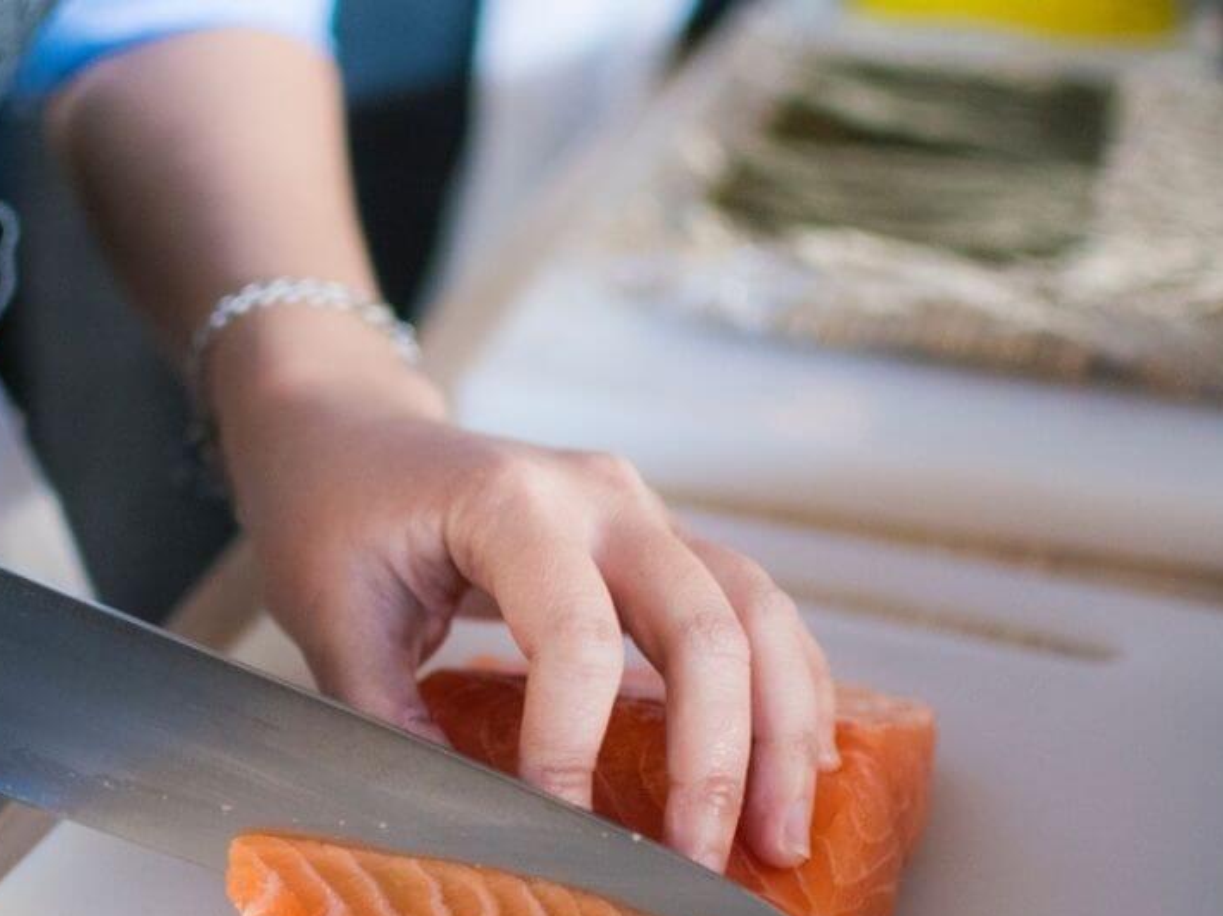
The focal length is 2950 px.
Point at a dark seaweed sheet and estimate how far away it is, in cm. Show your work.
Pixel: (927, 159)
Edge pixels: (734, 159), (1103, 159)
Size in the image = 1103 - 734 = 369 px
Real size ≈ 11.7 cm
Depth = focal length · real size / size in the image = 2950 · 11.7 / 369 = 93.5 cm
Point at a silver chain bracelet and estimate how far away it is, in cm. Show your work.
Pixel: (266, 302)
Edge pixels: (190, 383), (369, 295)
Size in the image = √((369 - 190)² + (383 - 295)²) = 199 px
Real size ≈ 4.7 cm
Depth = focal length · real size / size in the image = 2950 · 4.7 / 199 = 69.7 cm
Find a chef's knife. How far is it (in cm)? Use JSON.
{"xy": [130, 720], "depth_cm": 57.5}
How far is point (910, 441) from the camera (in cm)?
75.7
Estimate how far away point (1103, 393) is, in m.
0.794
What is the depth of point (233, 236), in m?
0.699
